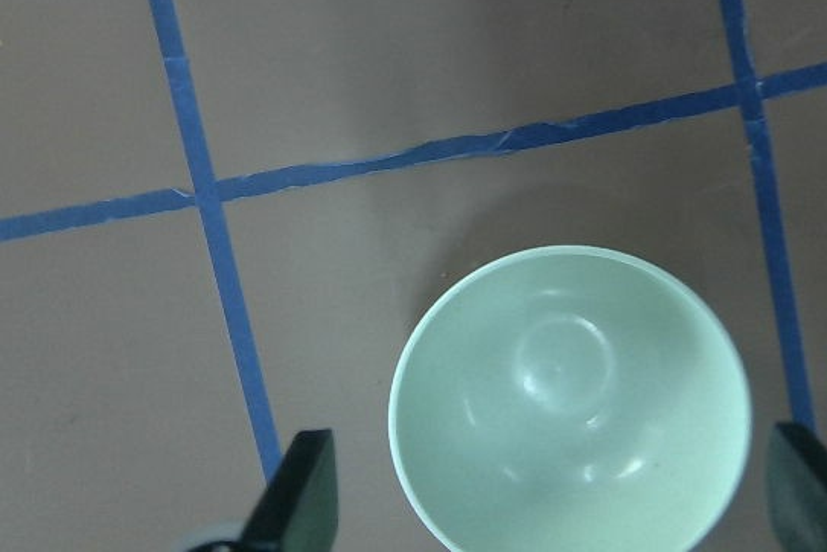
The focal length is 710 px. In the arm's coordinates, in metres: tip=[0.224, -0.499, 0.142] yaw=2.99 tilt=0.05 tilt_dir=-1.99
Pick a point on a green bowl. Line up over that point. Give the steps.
Green bowl: at (570, 407)
Spot straight below the gripper: (519, 304)
Error right in the picture ≈ 0.022 m
Error up in the picture ≈ -0.049 m
Picture right, in the arm's axes = (cos(yaw), sin(yaw)) = (cos(2.99), sin(2.99)) = (-0.989, 0.151)
Picture up, in the arm's axes = (-sin(yaw), cos(yaw)) = (-0.151, -0.989)
Move = error right · picture right + error up · picture up = 0.022 · (-0.989, 0.151) + (-0.049) · (-0.151, -0.989) = (-0.014, 0.052) m
Target = tip + move = (0.224, -0.499) + (-0.014, 0.052) = (0.210, -0.447) m
Distance to move = √((-0.014)² + 0.052²) = 0.054 m
Lined up already (within 0.02 m)? 0.054 ≥ 0.02, so no
